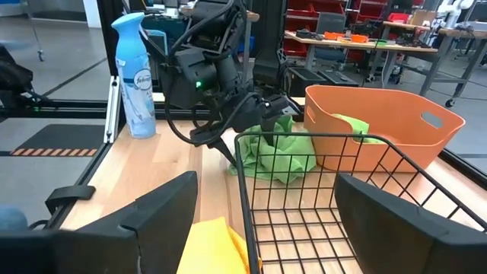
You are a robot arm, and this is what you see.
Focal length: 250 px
For the arm to point straight at the yellow towel at pixel x=215, y=255, its up/down shift in the gripper's own frame is 17.4 centimeters down.
To grasp the green towel at pixel x=294, y=145, the jaws have to slide right.
To reach the yellow towel at pixel x=215, y=255, the hand has to go left.
